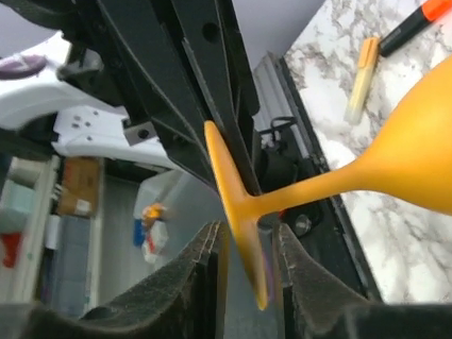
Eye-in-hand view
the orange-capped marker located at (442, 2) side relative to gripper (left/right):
right
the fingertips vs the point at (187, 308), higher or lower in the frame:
higher
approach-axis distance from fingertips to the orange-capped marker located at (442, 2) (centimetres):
37.4
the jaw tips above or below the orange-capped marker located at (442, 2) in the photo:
below
